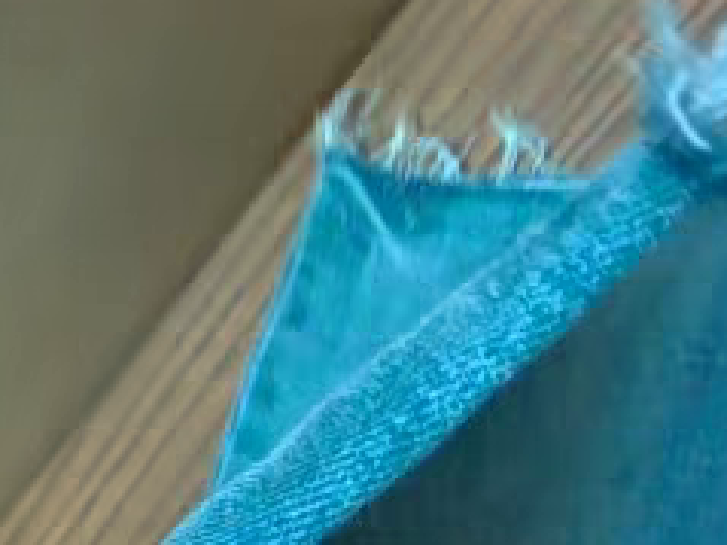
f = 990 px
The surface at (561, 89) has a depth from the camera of 11.7 inches.
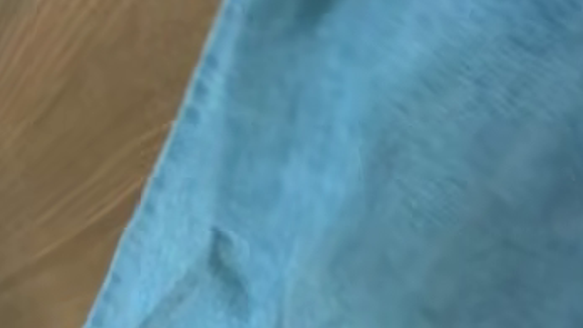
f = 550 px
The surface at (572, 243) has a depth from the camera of 6.9 inches.
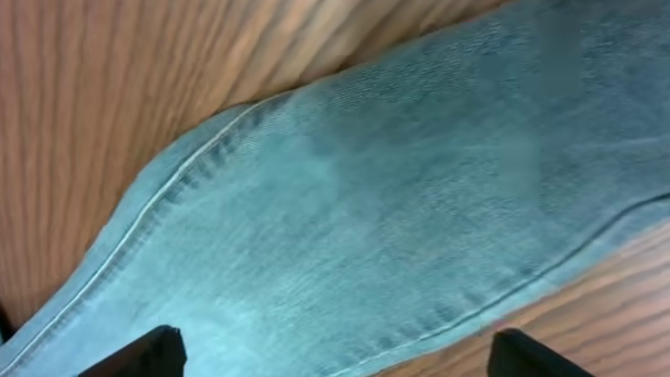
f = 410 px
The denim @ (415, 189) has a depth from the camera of 6.2 inches.
